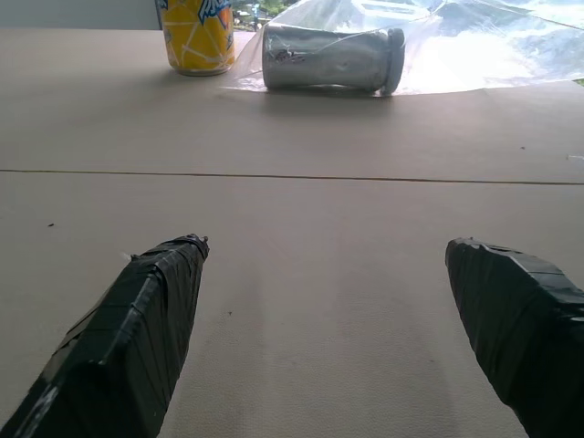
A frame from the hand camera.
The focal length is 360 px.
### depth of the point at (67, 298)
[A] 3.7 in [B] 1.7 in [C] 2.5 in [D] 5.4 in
[D]

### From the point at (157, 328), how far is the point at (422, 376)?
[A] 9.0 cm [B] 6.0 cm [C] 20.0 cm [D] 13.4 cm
[A]

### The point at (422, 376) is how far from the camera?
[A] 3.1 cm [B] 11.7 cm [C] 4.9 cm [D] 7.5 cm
[B]

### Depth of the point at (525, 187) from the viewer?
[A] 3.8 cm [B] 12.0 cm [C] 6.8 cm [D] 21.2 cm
[D]

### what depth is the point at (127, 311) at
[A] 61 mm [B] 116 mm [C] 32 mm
[A]

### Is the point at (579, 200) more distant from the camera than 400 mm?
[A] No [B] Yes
[A]

